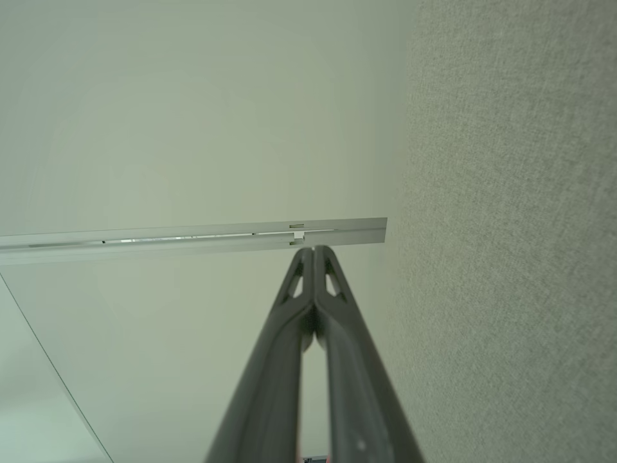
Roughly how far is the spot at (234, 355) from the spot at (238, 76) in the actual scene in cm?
~72.8 cm
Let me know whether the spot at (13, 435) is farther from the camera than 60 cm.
yes
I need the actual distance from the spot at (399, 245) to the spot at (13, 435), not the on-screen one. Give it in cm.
~136.6 cm
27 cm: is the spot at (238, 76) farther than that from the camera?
yes
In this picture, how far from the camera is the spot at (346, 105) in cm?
~64.0 cm
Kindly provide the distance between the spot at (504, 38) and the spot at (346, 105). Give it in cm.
~48.2 cm
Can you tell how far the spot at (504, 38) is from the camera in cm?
~18.1 cm
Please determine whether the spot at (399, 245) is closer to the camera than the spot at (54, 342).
yes
